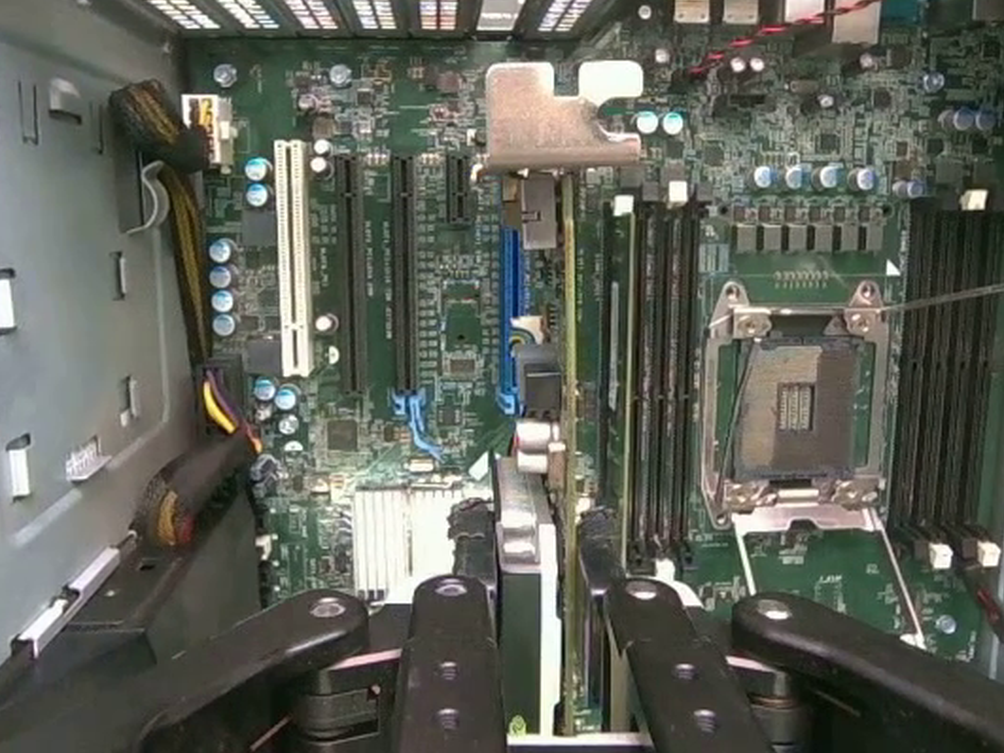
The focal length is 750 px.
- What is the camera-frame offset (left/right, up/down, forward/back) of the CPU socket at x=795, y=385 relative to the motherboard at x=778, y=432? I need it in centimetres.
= 0.6 to the right / 1.9 up / 0.2 back
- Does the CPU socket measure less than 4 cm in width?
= No
